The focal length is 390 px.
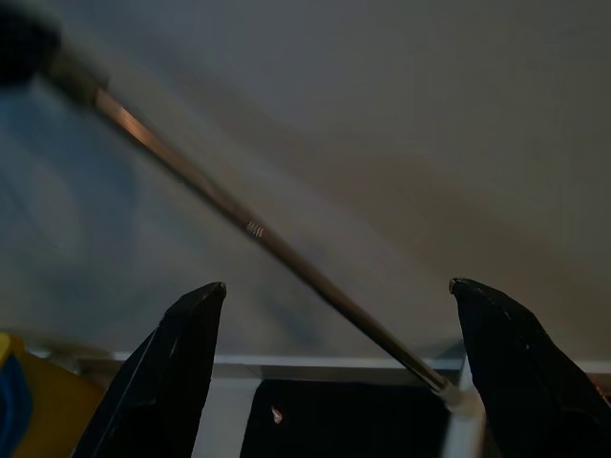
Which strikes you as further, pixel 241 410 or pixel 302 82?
pixel 241 410

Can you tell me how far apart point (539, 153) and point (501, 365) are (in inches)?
9.99

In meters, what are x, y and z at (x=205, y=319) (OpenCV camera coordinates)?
(-0.024, 0.023, 0.095)

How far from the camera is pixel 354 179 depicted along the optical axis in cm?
33.2

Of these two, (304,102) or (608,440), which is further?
(304,102)

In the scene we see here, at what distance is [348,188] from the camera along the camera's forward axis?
0.341 m

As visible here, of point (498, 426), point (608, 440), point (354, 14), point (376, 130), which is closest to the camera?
point (608, 440)

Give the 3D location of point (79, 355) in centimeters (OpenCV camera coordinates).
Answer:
(-53.4, 30.8, 91.2)

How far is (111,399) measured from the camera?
2.73 inches

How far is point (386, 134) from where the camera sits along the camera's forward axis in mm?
292

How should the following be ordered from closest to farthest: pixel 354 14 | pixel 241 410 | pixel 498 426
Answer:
pixel 498 426 → pixel 354 14 → pixel 241 410

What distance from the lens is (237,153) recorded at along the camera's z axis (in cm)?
32.4

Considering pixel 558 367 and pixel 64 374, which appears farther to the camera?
pixel 64 374

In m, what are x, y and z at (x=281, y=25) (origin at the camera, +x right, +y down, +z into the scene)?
(-0.015, -0.127, 0.242)

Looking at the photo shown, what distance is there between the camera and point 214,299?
0.102m

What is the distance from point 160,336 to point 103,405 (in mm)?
16

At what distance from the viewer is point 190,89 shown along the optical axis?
0.926 feet

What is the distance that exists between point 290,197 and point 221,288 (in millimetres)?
253

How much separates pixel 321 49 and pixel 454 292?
19.4 cm

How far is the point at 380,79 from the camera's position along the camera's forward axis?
0.259 m

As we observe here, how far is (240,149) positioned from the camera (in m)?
0.321

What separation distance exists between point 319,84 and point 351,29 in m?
0.043

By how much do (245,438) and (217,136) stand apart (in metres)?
0.660
